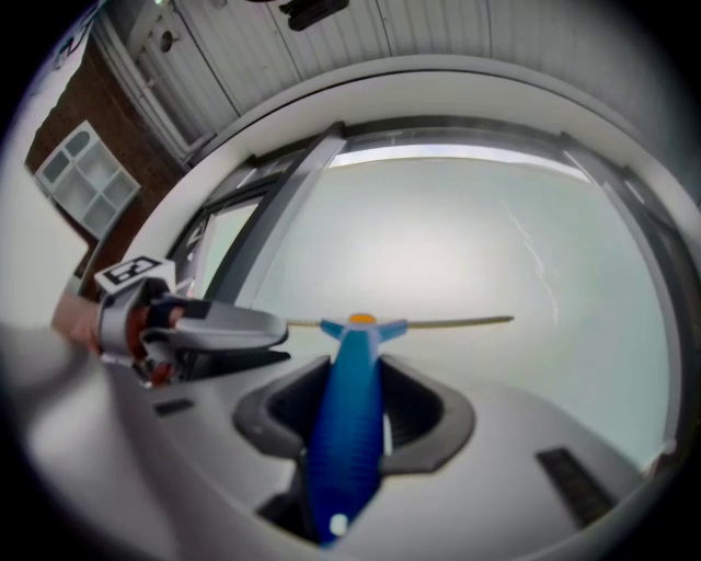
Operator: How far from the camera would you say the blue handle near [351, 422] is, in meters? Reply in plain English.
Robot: The estimated depth of the blue handle near [351, 422] from the camera is 0.066 m.
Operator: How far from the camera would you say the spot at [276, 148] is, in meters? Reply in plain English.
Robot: The estimated depth of the spot at [276, 148] from the camera is 1.198 m.
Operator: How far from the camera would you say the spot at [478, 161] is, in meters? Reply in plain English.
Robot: The estimated depth of the spot at [478, 161] from the camera is 0.521 m.
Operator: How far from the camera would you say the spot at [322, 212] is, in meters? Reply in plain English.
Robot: The estimated depth of the spot at [322, 212] from the camera is 0.583 m.
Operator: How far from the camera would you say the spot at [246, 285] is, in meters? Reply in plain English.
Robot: The estimated depth of the spot at [246, 285] from the camera is 0.449 m.
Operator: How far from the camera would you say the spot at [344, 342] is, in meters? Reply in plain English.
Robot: The estimated depth of the spot at [344, 342] from the camera is 0.110 m.
